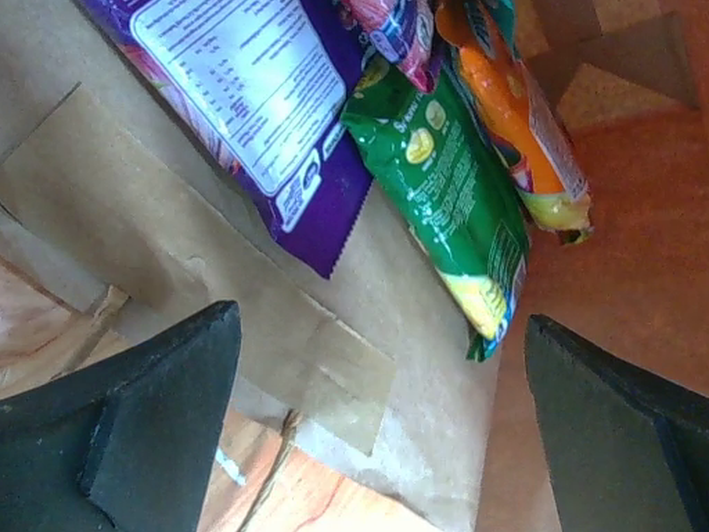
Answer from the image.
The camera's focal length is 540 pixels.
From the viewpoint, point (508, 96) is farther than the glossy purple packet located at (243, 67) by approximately 6 centimetres.
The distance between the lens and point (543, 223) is 27 centimetres.
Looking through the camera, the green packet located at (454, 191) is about 23 centimetres away.
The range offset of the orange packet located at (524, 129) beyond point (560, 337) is 10 centimetres.
